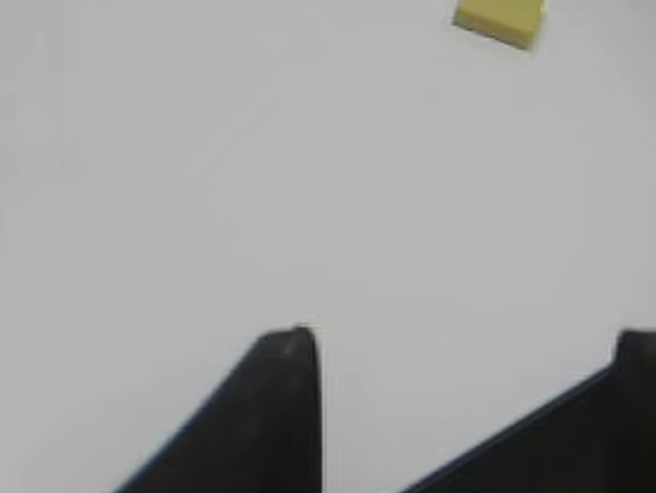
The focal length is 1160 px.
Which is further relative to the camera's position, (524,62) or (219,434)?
(524,62)

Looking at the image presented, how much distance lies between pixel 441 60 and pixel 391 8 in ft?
0.097

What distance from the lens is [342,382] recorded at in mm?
364

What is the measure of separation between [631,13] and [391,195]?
13.1 cm

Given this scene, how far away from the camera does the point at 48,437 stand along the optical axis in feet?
1.148

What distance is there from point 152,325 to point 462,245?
0.338 ft

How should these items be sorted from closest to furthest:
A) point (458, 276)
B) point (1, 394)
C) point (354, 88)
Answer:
point (1, 394) → point (458, 276) → point (354, 88)

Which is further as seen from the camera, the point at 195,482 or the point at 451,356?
the point at 451,356

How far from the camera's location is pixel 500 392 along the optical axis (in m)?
0.367

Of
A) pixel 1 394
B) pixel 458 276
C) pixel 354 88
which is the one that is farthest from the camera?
pixel 354 88

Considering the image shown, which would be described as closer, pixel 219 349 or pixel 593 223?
pixel 219 349

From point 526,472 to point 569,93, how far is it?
719 mm

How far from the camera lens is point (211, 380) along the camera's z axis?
361 millimetres

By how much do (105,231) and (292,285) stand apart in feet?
0.203

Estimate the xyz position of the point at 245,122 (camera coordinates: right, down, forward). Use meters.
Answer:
(-0.029, -0.043, 0.405)

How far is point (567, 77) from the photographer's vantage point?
1.398 feet

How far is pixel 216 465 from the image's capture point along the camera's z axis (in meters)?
0.093

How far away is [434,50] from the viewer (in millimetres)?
427

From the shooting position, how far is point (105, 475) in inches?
13.64

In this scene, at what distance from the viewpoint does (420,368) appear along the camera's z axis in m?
0.368

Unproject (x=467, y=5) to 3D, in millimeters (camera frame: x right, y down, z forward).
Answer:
(52, -90, 426)

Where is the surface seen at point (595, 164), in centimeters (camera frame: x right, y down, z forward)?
(9.5, -2.9, 40.9)

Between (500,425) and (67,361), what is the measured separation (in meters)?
0.131
